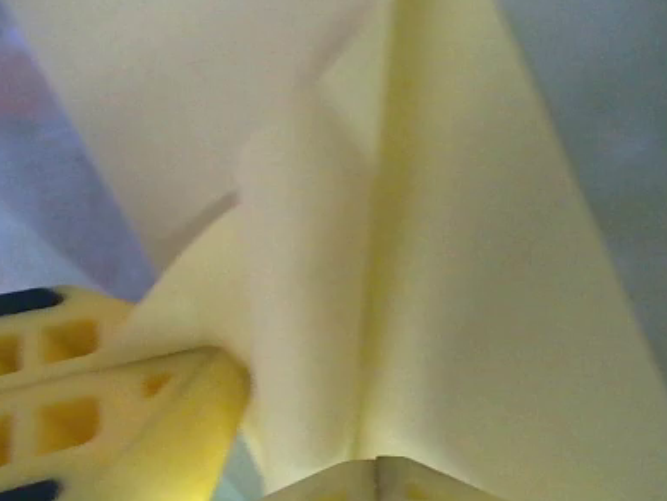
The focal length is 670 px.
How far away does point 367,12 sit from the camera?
3.03 inches

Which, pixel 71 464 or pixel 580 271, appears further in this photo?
pixel 71 464

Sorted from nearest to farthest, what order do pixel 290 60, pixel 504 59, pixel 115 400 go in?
1. pixel 504 59
2. pixel 290 60
3. pixel 115 400

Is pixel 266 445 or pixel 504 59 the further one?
pixel 266 445

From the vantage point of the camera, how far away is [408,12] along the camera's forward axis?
0.07 metres

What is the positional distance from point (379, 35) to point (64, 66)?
0.09 m

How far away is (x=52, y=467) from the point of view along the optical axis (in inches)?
4.12

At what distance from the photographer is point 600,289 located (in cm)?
6.9

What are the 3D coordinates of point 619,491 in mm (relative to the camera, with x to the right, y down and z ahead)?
(34, 29, 78)

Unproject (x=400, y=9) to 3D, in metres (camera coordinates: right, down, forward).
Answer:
(0.008, -0.027, 0.074)

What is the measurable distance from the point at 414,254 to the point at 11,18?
114mm

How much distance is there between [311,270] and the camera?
0.10m

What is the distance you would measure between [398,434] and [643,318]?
5.0 cm

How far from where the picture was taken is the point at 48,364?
4.72 inches

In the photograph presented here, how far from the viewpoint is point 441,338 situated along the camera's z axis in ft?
0.29

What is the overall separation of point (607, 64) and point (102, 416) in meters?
0.09

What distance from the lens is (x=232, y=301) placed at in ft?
0.40

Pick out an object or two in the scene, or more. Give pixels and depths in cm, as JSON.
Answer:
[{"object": "folded paper", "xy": [498, 301], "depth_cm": 8.0}]
